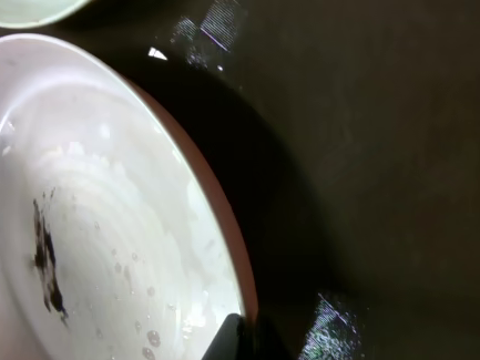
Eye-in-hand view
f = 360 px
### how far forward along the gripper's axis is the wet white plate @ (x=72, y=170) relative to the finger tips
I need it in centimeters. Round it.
6

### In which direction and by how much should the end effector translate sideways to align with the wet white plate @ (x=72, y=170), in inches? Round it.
left: 3

